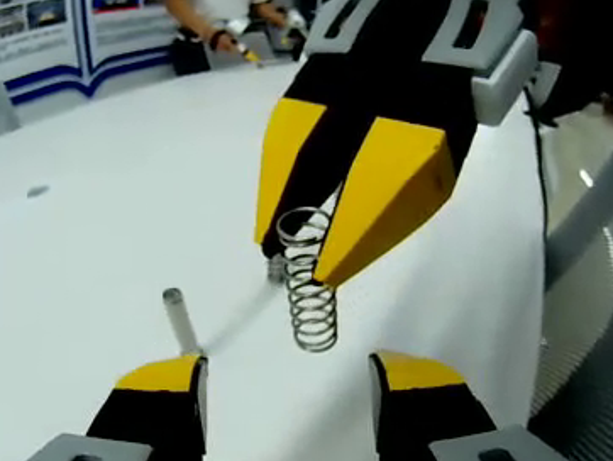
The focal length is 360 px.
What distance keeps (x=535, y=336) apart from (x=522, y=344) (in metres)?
0.016

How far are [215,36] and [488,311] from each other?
132.6 cm

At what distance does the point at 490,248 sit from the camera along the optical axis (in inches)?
12.26

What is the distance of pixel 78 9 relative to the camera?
159.2 cm

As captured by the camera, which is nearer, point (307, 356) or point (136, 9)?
point (307, 356)

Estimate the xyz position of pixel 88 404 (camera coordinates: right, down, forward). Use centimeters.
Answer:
(-13.1, 11.4, 17.5)

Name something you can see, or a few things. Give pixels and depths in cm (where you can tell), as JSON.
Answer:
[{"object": "spring", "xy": [309, 287]}, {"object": "metal pin", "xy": [173, 309], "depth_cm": 18.3}]

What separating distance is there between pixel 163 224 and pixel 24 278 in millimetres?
158

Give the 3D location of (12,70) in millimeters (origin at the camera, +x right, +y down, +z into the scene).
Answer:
(-1696, -877, 1397)

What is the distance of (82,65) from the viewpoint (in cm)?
179.8

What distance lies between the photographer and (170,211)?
0.376 meters

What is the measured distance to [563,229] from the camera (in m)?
0.300

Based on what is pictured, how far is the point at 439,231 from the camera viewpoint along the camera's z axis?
33.9 centimetres

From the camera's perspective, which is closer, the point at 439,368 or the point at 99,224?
the point at 439,368

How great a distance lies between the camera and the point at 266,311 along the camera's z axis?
0.256 meters

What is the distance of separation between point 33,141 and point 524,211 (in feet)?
3.085

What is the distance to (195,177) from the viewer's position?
44.6 cm

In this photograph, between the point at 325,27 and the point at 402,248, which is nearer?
the point at 325,27
